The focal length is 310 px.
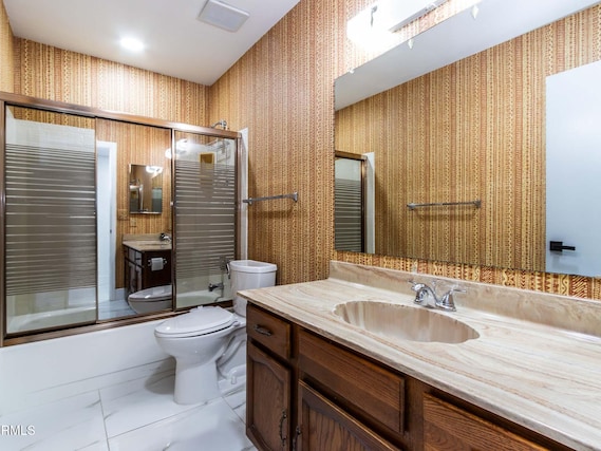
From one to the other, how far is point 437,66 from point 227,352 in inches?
81.1

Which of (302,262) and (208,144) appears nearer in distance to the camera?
(302,262)

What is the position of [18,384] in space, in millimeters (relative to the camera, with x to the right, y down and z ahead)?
(-1666, 943, 1824)

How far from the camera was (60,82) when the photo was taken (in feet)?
8.44

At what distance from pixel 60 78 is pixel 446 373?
11.0 ft

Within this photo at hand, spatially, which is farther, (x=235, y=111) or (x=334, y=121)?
(x=235, y=111)

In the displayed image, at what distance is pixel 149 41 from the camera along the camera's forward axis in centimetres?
245

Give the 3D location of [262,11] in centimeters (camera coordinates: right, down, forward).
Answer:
(-25, -143, 208)

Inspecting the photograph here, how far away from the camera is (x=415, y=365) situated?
2.30 ft

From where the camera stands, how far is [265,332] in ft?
4.16

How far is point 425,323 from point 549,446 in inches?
25.2

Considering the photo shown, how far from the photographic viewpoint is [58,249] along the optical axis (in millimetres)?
2060

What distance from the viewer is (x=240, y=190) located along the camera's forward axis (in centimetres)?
269

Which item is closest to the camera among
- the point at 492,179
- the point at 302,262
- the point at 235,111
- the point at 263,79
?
the point at 492,179

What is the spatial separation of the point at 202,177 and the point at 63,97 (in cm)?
134

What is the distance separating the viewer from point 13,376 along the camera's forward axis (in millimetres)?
1810

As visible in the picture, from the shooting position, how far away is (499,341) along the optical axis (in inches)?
33.3

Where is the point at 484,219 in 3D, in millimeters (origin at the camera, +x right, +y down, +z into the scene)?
(660, -22, 1130)

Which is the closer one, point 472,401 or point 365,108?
point 472,401

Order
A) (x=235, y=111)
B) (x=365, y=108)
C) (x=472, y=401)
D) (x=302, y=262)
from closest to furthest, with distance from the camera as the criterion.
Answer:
(x=472, y=401)
(x=365, y=108)
(x=302, y=262)
(x=235, y=111)

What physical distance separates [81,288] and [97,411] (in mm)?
791

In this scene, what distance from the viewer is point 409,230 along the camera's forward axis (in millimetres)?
1372

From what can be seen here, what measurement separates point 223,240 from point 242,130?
3.14ft
